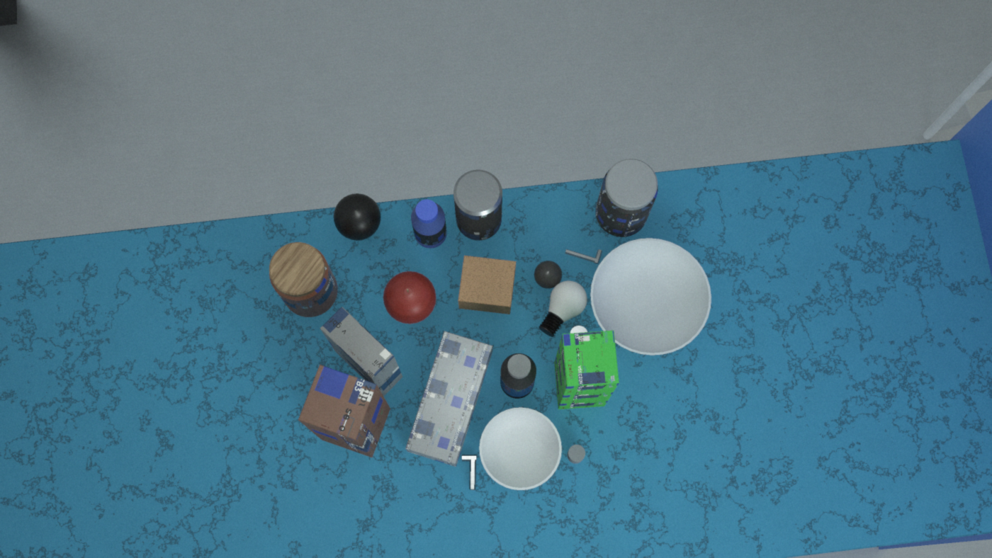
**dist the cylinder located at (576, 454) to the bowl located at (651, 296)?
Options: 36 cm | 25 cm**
25 cm

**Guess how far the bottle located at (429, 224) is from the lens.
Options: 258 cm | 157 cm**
157 cm

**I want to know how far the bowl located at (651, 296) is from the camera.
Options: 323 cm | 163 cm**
163 cm

